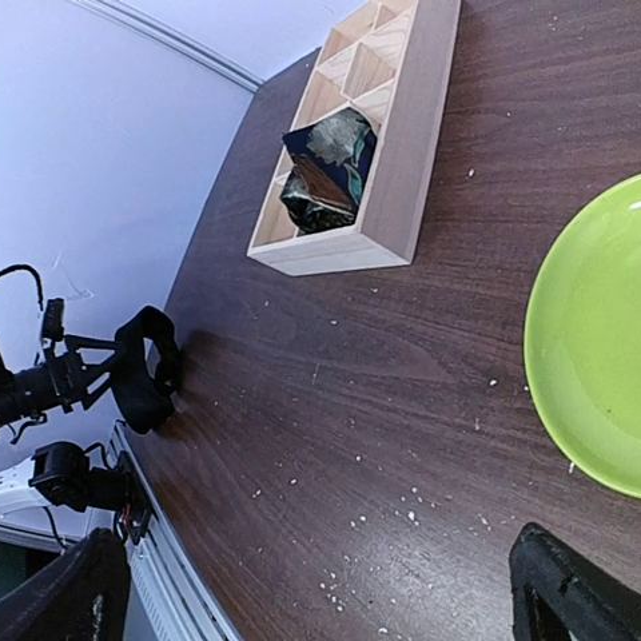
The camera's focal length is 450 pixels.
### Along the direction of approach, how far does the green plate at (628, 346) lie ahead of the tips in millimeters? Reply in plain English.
The forward distance from the fingertips along the gripper's axis to the green plate is 92 mm.

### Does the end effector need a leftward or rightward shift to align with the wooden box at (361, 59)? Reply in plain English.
With respect to the fingers, the wooden box is located on the right.

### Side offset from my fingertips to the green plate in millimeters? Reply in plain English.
To be in line with the green plate, the fingertips should slide 145 mm to the right.

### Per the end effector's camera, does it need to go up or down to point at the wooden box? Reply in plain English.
Judging by the wrist camera, the tool tip reaches alignment with the wooden box by moving up.

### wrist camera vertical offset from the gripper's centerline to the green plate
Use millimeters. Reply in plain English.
Aligning the fingers with the green plate, as seen in the wrist camera, takes a vertical move of 5 mm up.

